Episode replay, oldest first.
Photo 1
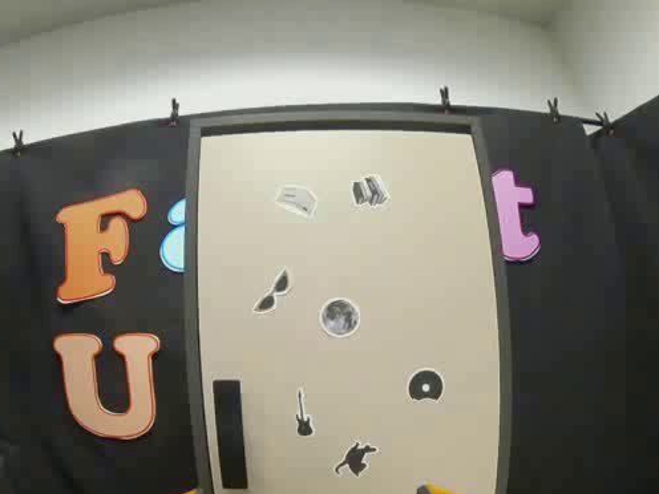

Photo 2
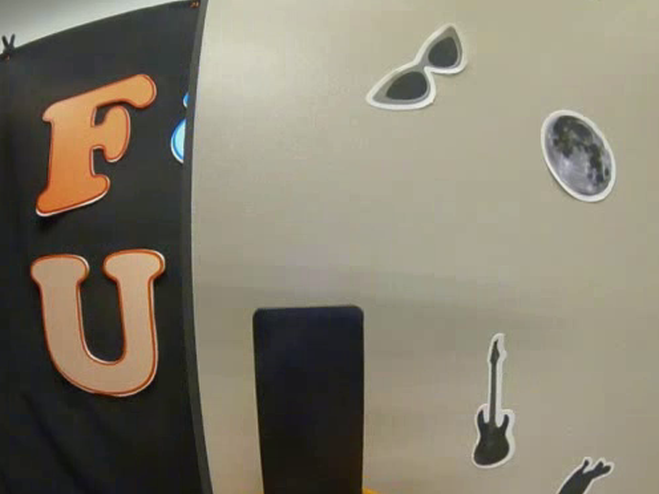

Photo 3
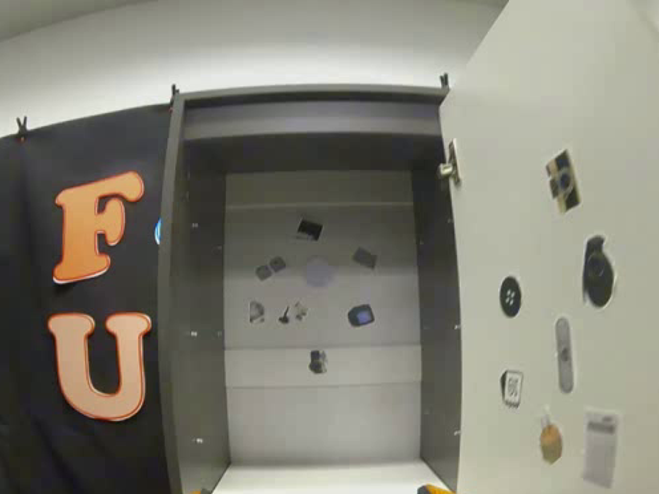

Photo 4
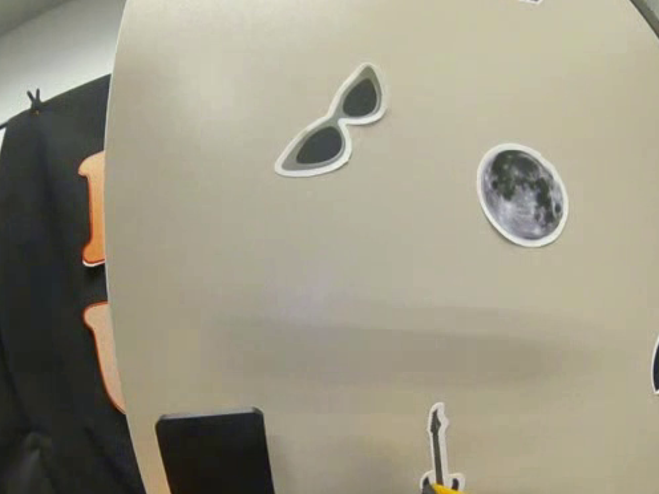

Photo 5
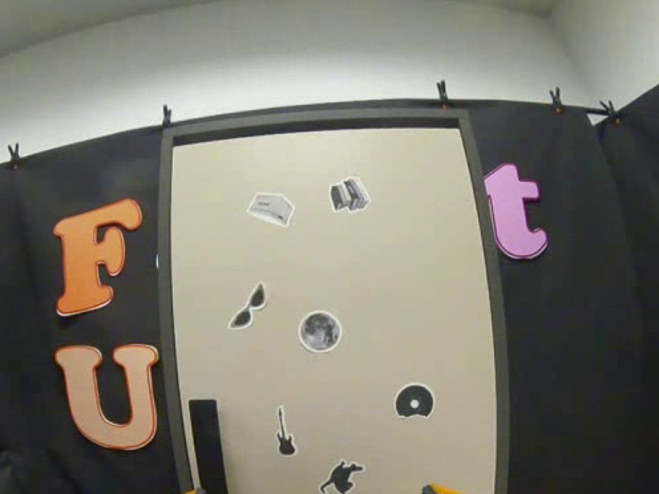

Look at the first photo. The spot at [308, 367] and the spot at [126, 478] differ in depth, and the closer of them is the spot at [308, 367].
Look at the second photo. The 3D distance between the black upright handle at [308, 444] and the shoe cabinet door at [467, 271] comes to 0.102 metres.
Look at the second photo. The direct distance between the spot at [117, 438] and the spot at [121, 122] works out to 0.652 metres.
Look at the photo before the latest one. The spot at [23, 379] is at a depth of 0.880 metres.
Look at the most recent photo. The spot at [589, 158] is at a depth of 1.111 metres.
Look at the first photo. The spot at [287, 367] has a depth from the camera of 0.434 metres.
